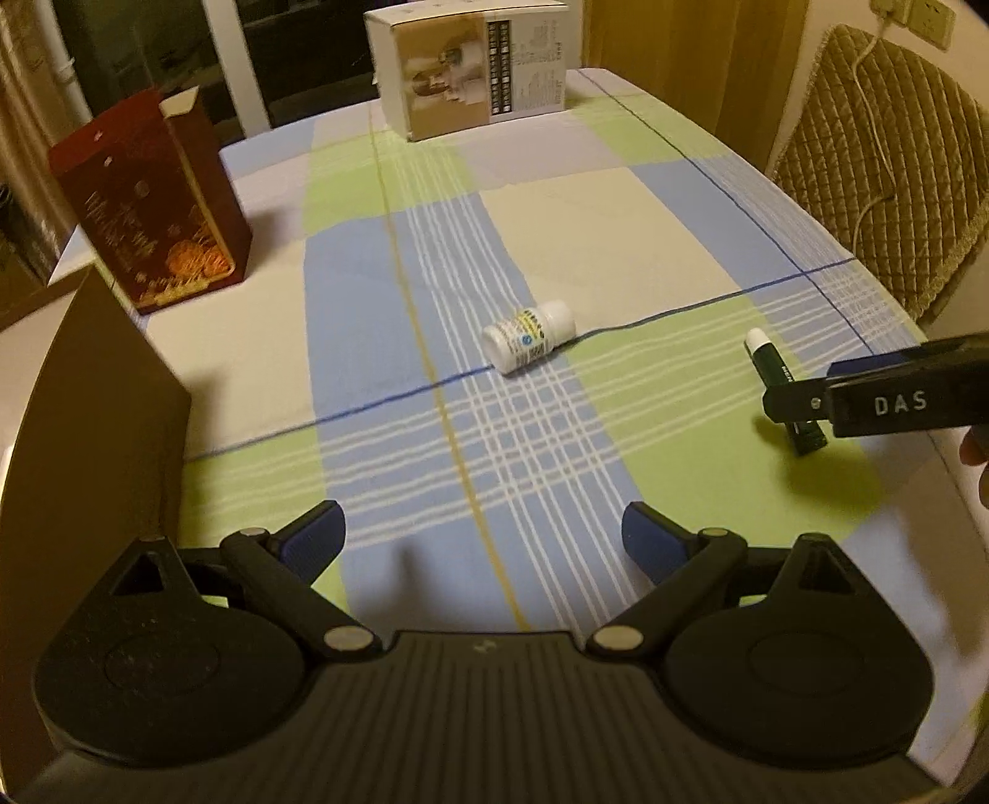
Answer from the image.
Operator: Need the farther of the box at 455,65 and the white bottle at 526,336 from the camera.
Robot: The box lies farther out.
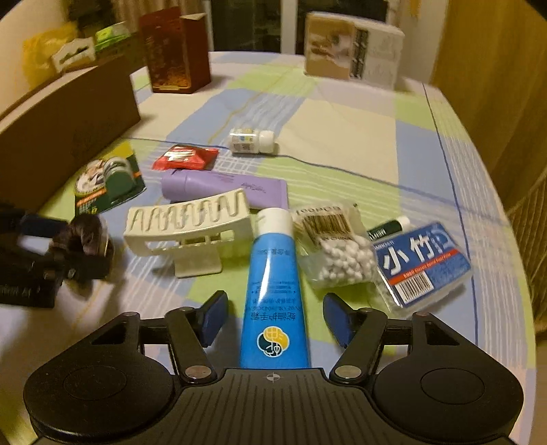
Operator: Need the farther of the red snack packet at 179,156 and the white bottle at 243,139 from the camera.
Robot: The white bottle lies farther out.
